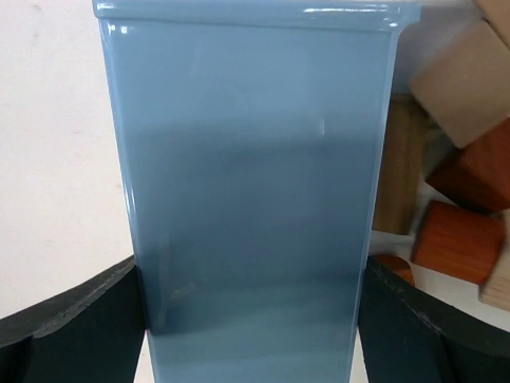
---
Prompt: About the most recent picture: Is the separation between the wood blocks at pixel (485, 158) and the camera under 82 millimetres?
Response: no

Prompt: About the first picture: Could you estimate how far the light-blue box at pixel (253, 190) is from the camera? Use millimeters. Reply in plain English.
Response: Approximately 112 millimetres.

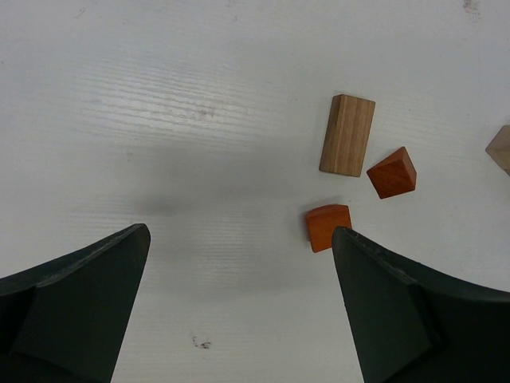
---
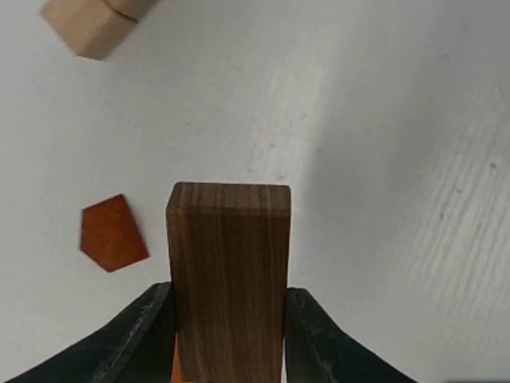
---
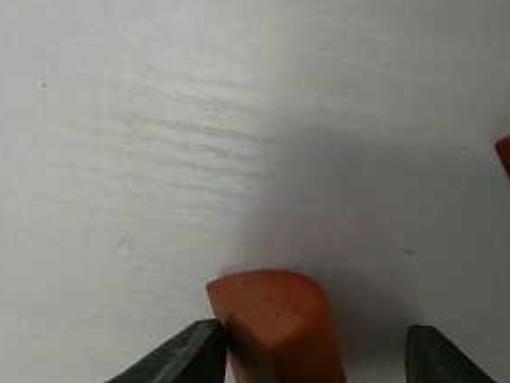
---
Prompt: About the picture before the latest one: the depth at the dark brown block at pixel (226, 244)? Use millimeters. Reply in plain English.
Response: I'd say 130 millimetres.

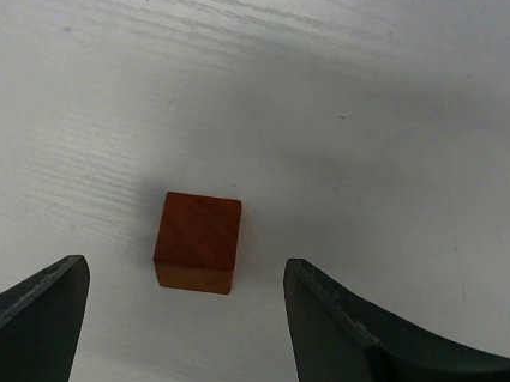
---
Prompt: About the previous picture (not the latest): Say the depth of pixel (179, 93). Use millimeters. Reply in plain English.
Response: I'd say 139 millimetres.

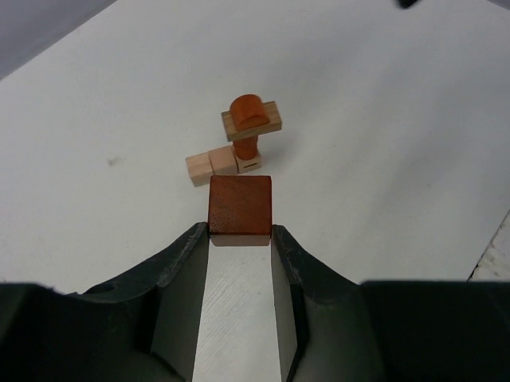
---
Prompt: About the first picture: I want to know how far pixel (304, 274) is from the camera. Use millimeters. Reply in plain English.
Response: It's roughly 122 millimetres from the lens.

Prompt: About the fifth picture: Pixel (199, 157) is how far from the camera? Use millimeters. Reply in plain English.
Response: Roughly 175 millimetres from the viewpoint.

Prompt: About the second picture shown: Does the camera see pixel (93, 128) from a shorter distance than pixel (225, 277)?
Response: yes

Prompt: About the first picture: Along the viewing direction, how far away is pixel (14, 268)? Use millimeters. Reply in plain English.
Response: Around 350 millimetres.

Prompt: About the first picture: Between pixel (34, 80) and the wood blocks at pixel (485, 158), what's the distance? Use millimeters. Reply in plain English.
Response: Roughly 245 millimetres.

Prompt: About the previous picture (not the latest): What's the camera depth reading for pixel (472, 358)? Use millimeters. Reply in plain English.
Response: Around 72 millimetres.

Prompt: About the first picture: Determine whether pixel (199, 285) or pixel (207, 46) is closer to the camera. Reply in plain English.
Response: That would be pixel (207, 46).

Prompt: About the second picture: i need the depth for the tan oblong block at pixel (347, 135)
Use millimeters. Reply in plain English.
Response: Approximately 235 millimetres.

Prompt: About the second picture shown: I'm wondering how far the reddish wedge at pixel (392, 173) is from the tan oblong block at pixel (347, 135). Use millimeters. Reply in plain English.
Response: Straight line: 52 millimetres.

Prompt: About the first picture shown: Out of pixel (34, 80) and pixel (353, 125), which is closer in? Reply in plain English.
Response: Pixel (353, 125), by the look of it.

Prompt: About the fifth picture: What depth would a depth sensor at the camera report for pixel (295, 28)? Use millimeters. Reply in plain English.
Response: I'd estimate 165 millimetres.

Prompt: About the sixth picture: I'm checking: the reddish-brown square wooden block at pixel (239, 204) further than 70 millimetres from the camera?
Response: yes

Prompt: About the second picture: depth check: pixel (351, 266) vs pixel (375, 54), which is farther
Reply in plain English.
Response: Pixel (375, 54) lies farther out.

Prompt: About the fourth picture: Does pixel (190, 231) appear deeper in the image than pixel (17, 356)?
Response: no

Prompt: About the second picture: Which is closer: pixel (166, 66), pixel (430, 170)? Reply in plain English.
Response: Pixel (166, 66) sits closer.

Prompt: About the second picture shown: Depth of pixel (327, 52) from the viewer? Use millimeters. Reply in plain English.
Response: That's 235 millimetres.

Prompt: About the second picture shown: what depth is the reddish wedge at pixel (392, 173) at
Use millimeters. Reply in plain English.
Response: Roughly 251 millimetres.

